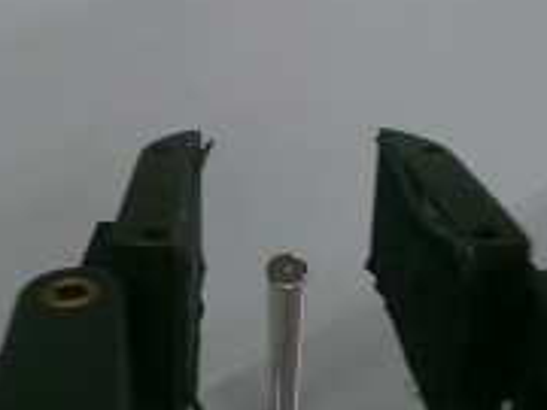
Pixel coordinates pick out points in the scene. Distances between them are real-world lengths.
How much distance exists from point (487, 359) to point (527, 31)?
16.5cm

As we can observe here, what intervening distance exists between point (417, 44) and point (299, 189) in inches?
2.64

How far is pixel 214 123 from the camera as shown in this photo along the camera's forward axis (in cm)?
18.9

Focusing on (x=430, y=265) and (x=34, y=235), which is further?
(x=34, y=235)

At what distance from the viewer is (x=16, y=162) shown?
17.6 cm

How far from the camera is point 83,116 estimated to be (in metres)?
0.184

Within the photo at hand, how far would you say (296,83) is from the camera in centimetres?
19.8

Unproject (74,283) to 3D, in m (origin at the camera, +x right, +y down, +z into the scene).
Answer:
(-0.023, 0.009, 0.074)

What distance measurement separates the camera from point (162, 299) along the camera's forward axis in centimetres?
8.0

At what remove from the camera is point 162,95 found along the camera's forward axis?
191 millimetres

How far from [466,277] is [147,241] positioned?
0.122 feet

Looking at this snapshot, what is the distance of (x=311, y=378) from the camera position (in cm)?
16.0

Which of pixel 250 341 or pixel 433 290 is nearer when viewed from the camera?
pixel 433 290

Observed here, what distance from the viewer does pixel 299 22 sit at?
0.209 m

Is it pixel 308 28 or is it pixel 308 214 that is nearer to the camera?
pixel 308 214

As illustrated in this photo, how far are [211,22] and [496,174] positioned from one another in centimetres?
9.7

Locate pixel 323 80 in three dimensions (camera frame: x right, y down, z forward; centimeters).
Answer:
(1.5, -3.8, 20.0)

